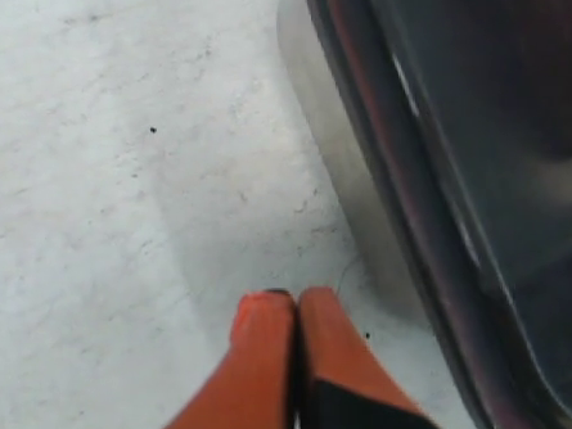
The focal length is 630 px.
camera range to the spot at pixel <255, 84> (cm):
19
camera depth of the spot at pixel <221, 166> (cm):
18
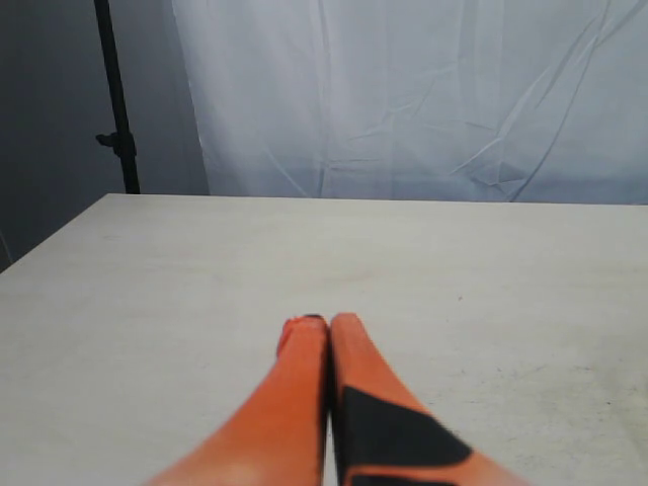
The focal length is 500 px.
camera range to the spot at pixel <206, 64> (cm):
72
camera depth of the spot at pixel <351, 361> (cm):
9
